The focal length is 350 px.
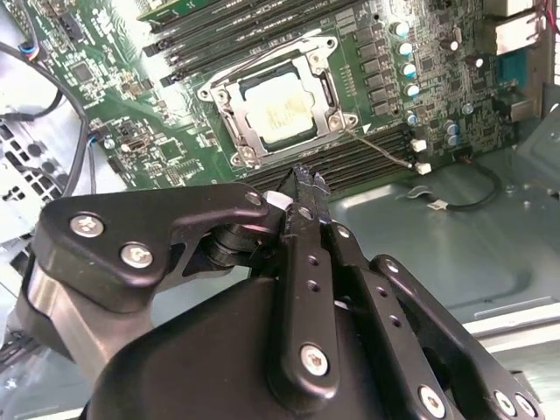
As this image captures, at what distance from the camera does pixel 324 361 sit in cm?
6.3

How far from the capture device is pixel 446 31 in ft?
0.738

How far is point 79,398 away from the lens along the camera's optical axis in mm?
217

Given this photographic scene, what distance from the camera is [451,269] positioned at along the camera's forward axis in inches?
7.96

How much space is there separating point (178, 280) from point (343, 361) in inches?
1.90

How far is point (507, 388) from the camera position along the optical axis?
0.080 m

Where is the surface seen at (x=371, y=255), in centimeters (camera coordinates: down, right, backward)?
(3.2, 6.3, -23.6)

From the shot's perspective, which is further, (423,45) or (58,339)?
(423,45)

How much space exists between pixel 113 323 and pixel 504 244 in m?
0.212

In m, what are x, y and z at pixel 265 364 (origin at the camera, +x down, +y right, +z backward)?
(0.029, -0.002, -0.065)

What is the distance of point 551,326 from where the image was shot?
0.508 ft

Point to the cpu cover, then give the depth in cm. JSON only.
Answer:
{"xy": [329, 87], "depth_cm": 24.3}

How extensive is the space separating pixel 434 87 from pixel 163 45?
0.188 metres

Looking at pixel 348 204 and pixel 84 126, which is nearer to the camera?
pixel 84 126

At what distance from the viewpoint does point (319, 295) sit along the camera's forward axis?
80 millimetres

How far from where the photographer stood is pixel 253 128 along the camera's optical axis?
255 millimetres

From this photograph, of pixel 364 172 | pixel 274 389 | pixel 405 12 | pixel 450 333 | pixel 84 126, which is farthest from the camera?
pixel 364 172

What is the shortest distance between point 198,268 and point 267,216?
28 millimetres
